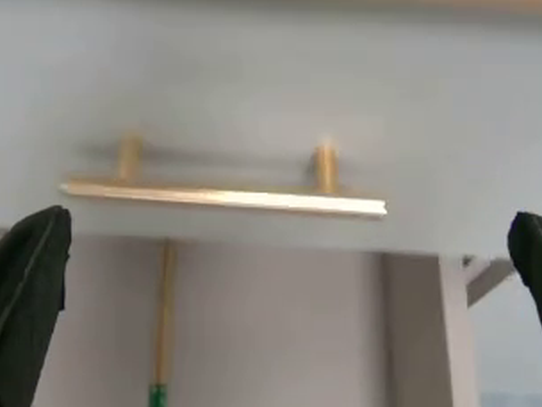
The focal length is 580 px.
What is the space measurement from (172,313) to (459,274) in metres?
0.250

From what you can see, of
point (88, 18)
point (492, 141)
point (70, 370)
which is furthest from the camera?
point (70, 370)

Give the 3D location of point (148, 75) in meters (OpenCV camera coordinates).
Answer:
(-0.051, -0.052, 0.242)

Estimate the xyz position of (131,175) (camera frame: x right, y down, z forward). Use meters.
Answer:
(-0.069, -0.013, 0.286)

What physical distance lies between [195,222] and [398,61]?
167 mm

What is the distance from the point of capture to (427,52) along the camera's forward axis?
0.236 m

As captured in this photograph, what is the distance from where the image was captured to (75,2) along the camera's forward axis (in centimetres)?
20.8

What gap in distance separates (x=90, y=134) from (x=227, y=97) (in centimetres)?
7.1

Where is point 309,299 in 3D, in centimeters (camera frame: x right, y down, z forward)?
(3.5, 8.9, 54.2)

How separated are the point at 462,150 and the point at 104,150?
7.04 inches

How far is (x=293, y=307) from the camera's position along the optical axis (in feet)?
1.760

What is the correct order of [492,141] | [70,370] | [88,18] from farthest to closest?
[70,370] > [492,141] > [88,18]

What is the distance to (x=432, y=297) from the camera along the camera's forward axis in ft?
1.467

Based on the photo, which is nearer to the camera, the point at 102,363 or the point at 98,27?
the point at 98,27

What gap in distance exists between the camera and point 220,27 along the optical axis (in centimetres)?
22.0

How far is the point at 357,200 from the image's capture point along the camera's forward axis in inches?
11.08

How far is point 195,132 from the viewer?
278 millimetres

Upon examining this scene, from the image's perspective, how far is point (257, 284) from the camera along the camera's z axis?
21.40 inches

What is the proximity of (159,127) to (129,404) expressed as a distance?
1.001ft

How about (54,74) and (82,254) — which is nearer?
(54,74)

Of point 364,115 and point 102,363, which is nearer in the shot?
point 364,115

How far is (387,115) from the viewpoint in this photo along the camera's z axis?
27.0cm

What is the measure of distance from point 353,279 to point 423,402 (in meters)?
0.142
